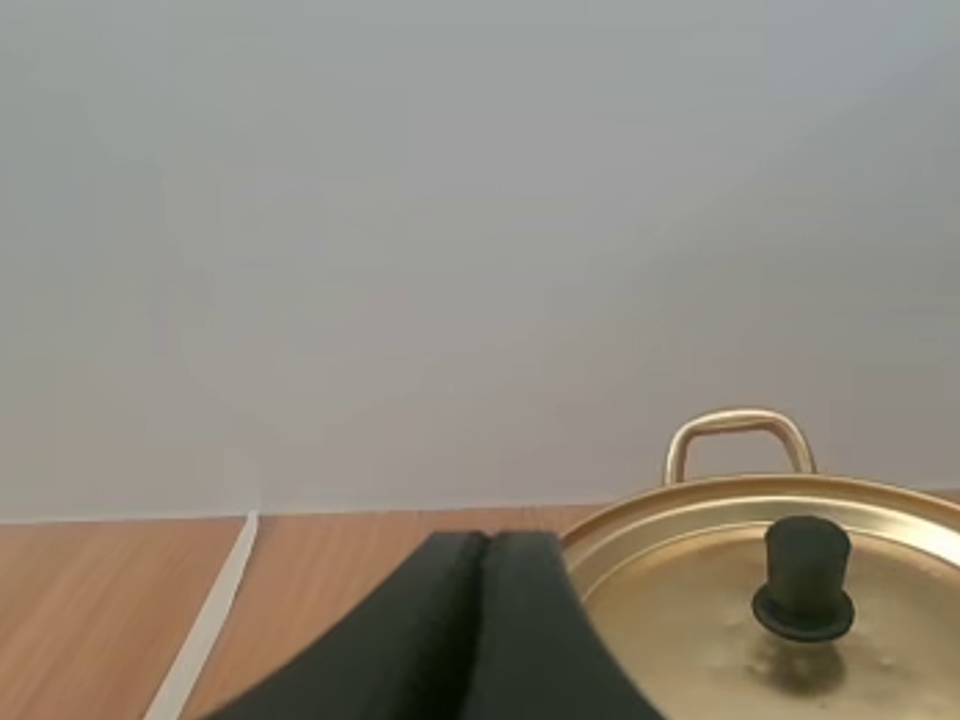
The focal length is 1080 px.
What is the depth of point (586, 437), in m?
0.504
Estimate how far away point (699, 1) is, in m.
0.436
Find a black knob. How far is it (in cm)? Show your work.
Pixel: (804, 608)
Opposite edges: (804, 517), (804, 641)
Apparent span = 641 - 517 = 124 px
Actual span: about 3.3 cm
Distance = focal length * actual span / apparent span = 1080 * 3.3 / 124 = 28.7 cm
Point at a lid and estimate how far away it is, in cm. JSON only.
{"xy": [947, 691], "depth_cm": 27.3}
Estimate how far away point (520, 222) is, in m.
0.467
